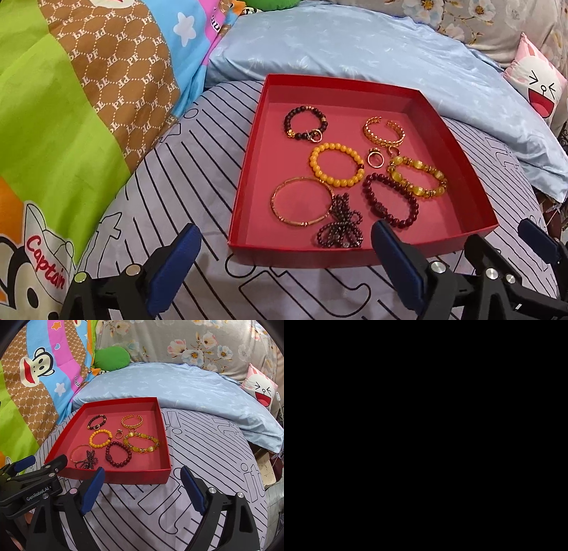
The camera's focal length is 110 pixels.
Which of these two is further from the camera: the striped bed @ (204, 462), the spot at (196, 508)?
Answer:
The striped bed @ (204, 462).
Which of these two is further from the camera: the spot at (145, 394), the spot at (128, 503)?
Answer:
The spot at (145, 394).
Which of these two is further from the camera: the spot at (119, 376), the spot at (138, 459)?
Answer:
The spot at (119, 376).
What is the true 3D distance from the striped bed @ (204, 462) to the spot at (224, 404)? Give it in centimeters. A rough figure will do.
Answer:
Roughly 30 centimeters.
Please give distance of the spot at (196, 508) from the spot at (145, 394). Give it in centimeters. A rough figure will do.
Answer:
Roughly 37 centimeters.
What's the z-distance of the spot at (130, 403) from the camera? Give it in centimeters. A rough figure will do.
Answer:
Roughly 32 centimeters.
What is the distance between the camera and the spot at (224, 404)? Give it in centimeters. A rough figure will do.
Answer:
Roughly 33 centimeters.
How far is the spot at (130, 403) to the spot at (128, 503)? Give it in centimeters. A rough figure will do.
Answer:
Roughly 27 centimeters.
